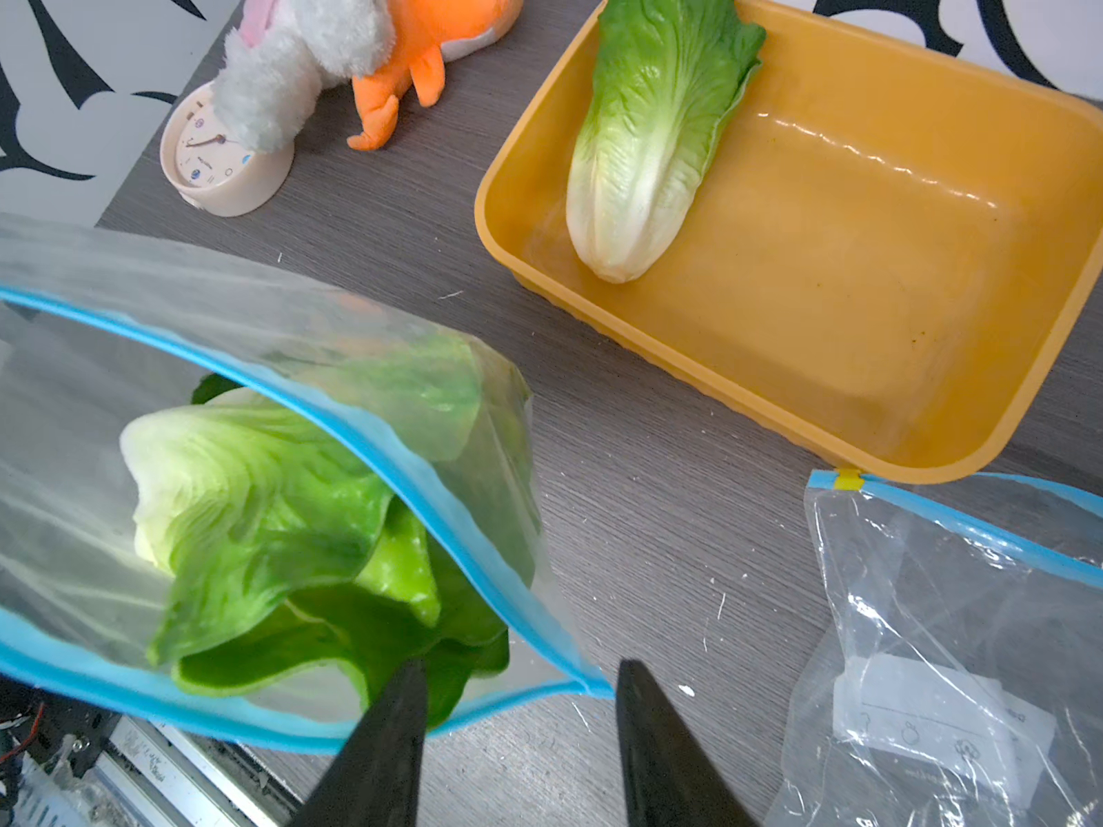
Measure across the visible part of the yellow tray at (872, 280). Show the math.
Real size ≈ 24.0 cm
Edges: (703, 391), (892, 40)
Size in pixels = √((892 − 703)² + (391 − 40)²) = 399 px
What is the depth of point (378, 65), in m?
0.38
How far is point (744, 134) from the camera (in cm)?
37.2
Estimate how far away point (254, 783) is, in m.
0.35
